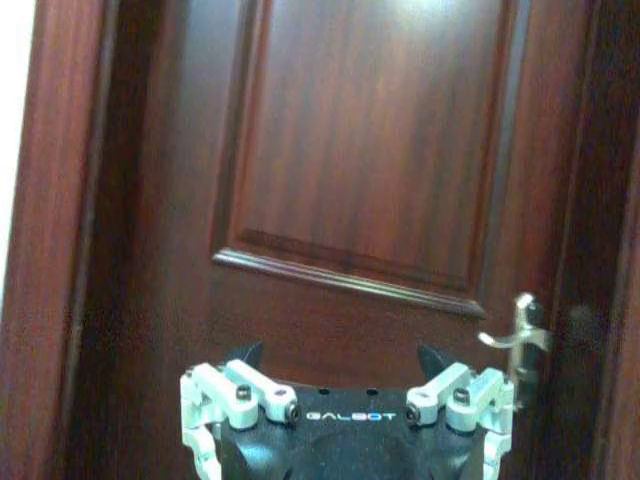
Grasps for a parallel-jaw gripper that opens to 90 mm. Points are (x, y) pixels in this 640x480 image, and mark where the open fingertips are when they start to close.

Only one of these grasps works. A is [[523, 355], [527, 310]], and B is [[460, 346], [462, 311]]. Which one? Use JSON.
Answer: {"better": "A", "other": "misses"}

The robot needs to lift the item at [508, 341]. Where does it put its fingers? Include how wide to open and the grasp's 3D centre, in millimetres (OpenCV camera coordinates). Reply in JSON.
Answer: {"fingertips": [[503, 348], [504, 321]], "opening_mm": 32, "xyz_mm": [285, 109, 511]}

